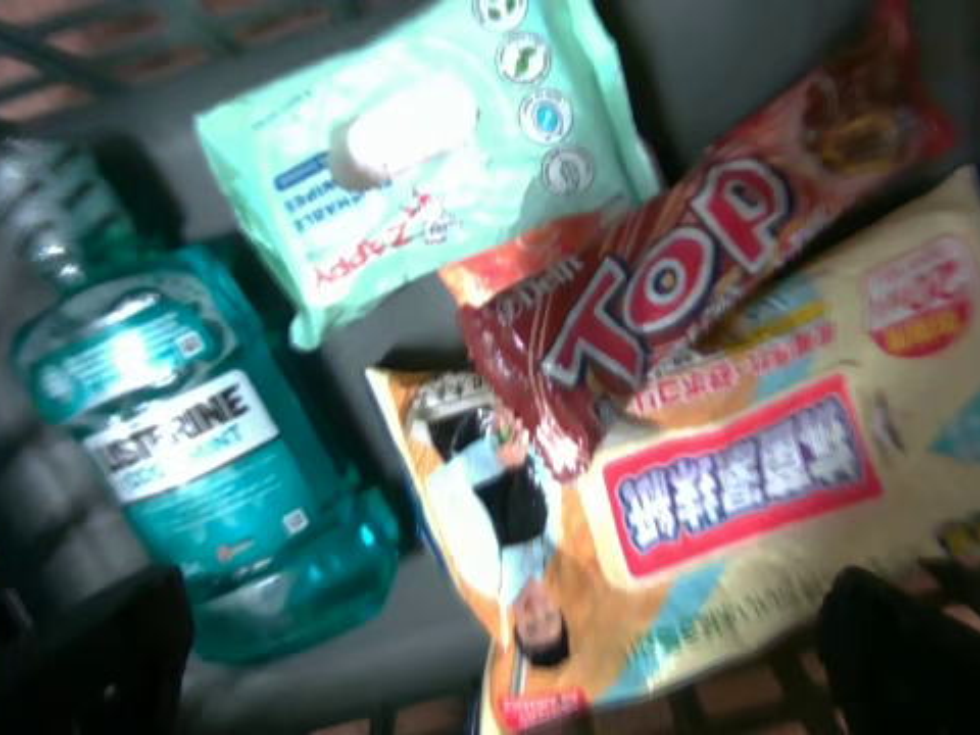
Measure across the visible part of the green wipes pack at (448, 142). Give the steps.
True span ~ 11.6 cm
Opposite edges: (246, 231), (620, 67)
Span in pixels = sqrt((620 - 246)**2 + (231 - 67)**2) = 408 px
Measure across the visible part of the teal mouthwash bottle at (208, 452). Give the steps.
True span ~ 16.2 cm
Opposite edges: (32, 184), (329, 636)
Span in pixels = sqrt((329 - 32)**2 + (636 - 184)**2) = 541 px
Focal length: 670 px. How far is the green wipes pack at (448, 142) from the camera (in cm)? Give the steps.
Depth = focal length * true span / span in pixels = 670 * 11.6 / 408 = 19.0 cm
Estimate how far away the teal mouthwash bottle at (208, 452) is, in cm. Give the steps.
Depth = focal length * true span / span in pixels = 670 * 16.2 / 541 = 20.1 cm
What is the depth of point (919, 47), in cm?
20.8
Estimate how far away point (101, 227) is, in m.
0.193
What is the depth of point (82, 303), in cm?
19.1
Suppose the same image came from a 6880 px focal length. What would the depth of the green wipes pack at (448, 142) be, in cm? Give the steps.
Depth = focal length * true span / span in pixels = 6880 * 11.6 / 408 = 195.6 cm
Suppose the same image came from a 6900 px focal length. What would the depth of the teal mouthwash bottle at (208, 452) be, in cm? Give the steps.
Depth = focal length * true span / span in pixels = 6900 * 16.2 / 541 = 206.6 cm
